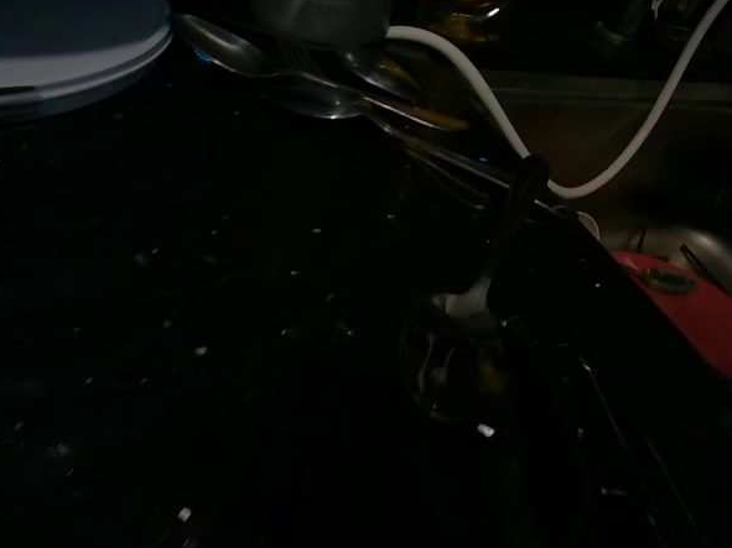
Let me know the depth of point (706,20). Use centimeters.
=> 43.7 cm
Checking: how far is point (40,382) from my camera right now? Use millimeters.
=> 151 mm
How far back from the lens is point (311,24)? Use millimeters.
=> 323 mm
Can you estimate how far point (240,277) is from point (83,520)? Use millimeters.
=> 94 mm
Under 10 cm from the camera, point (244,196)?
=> no
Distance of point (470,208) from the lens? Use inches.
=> 10.0 in
